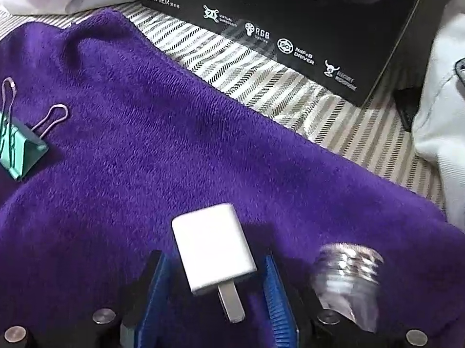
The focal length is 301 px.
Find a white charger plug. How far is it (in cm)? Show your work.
Pixel: (213, 254)
Endpoints: (186, 276), (251, 254)
Size in the image = √((251 − 186)² + (276 − 254)²) = 69 px
Real size ≈ 2.5 cm
Distance = focal length × real size / size in the image = 301 × 2.5 / 69 = 10.9 cm
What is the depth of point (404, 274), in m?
0.108
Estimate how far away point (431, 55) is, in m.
0.130
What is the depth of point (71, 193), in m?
0.144
